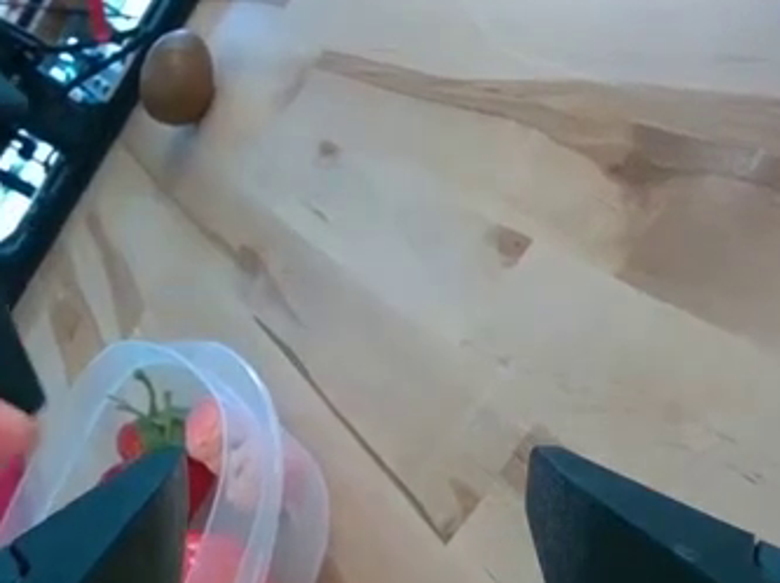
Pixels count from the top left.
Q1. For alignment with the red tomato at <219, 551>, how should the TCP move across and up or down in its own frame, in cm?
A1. Left: 3.5 centimetres, then down: 7.6 centimetres.

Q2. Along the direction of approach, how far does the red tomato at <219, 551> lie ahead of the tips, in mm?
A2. 88 millimetres.

